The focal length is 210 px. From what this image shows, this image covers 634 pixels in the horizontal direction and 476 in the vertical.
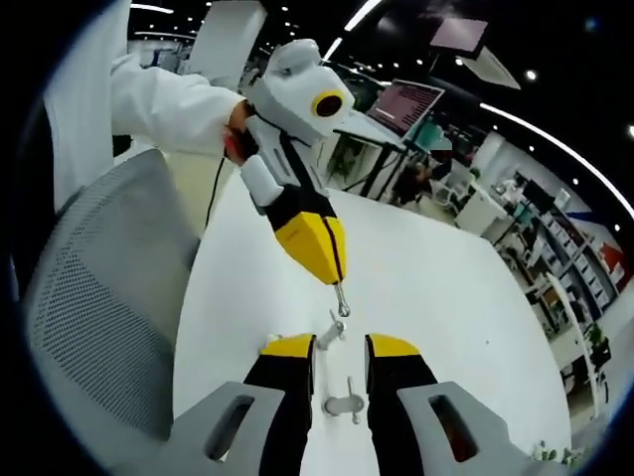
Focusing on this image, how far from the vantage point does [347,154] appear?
229.4cm

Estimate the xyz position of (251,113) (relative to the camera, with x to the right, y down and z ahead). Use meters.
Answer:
(-0.055, -0.101, 0.145)

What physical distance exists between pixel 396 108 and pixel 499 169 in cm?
531.3

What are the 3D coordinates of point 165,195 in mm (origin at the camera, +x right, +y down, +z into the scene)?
(-211, -60, 233)

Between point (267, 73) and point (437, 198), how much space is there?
2.626 meters

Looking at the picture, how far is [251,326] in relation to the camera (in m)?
0.241

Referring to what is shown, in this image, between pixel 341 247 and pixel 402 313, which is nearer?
pixel 341 247

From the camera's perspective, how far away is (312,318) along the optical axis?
27.8cm

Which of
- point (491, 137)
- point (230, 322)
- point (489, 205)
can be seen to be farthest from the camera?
point (491, 137)

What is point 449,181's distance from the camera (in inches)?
87.18

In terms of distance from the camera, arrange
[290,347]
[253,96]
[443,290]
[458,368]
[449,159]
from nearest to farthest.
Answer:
[290,347] → [253,96] → [458,368] → [443,290] → [449,159]

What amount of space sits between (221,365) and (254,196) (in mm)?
195

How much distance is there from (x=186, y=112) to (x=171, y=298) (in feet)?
0.816

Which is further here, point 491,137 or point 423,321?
point 491,137

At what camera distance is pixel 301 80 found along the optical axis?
0.401 feet

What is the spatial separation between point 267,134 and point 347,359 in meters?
0.270

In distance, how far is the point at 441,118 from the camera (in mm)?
1453

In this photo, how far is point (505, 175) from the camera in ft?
11.306

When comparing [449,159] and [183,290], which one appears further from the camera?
[449,159]

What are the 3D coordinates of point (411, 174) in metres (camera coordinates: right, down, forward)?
(1.084, -0.742, 2.176)

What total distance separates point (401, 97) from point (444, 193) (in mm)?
2049

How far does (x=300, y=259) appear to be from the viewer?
0.127 metres

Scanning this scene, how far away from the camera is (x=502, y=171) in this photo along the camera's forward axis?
138.02 inches
